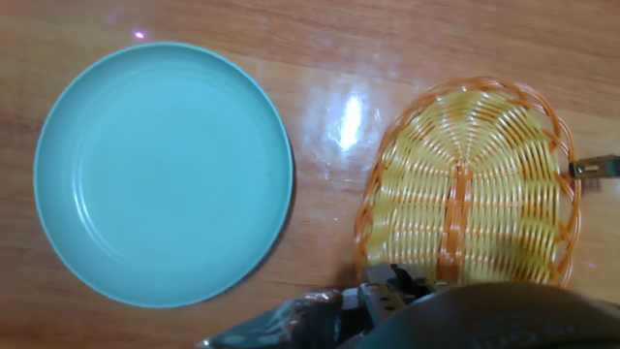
camera to the spot at (319,82) distance pls
[m] Round it. Answer in JSON. -> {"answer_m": 0.35}
Need depth of the wicker basket at (473,183) from the camera. [m] Round it. Answer in JSON. -> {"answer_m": 0.33}
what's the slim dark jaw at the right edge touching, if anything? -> It appears to be at the rim of the woven basket.
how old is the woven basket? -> Can't tell from the photo.
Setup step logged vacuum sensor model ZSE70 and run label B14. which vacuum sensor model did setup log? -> Setup logged the vacuum sensor model as ZSE70.
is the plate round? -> Yes, it's round.
